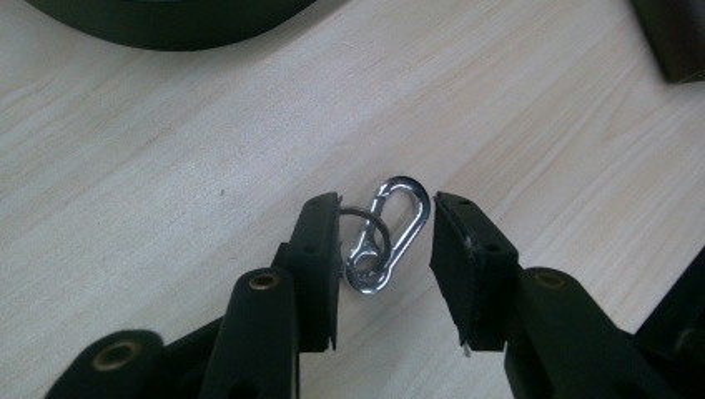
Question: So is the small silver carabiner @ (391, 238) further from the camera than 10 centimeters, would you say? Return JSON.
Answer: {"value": true}

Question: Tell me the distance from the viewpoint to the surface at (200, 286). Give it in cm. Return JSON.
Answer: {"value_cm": 12.9}

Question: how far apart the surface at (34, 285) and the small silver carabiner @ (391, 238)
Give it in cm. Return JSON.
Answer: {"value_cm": 12.5}

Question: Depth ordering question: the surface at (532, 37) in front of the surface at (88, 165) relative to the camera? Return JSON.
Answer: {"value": false}

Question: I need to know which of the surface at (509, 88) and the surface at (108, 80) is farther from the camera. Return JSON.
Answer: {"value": "surface at (509, 88)"}

